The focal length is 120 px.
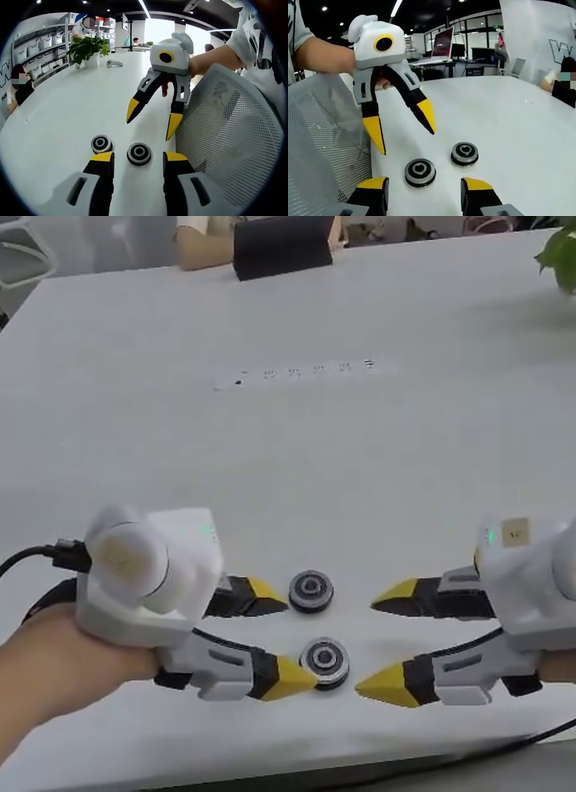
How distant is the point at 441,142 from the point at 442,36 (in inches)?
33.66

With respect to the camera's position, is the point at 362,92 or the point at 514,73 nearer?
the point at 362,92

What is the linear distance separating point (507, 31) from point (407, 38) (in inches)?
144.57

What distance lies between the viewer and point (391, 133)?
0.255 metres

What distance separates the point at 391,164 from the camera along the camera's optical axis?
17.6 cm

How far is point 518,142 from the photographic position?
0.207m

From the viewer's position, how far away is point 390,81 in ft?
0.627

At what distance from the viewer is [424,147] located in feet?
0.704

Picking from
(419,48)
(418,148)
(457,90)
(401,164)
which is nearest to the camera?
(401,164)

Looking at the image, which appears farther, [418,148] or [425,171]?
[418,148]

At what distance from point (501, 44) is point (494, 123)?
239.3cm

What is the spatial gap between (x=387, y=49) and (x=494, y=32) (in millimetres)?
3715

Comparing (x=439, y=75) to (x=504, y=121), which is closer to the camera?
(x=504, y=121)

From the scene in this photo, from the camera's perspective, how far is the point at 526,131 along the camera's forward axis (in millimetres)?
239

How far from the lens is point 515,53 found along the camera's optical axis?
176.0 centimetres

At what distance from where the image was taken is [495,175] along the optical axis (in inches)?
5.78

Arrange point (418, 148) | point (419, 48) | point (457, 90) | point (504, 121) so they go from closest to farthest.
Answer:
1. point (418, 148)
2. point (504, 121)
3. point (457, 90)
4. point (419, 48)

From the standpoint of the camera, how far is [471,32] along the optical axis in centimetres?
331.6

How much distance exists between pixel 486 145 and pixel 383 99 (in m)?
0.401

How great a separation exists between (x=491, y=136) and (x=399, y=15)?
14.038ft

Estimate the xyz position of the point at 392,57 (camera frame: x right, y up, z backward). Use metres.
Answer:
(-0.057, 0.077, -0.165)

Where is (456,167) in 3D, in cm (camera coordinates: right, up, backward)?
(3.9, -9.2, -17.0)

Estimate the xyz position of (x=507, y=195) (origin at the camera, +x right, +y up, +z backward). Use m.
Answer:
(0.108, -0.117, -0.112)
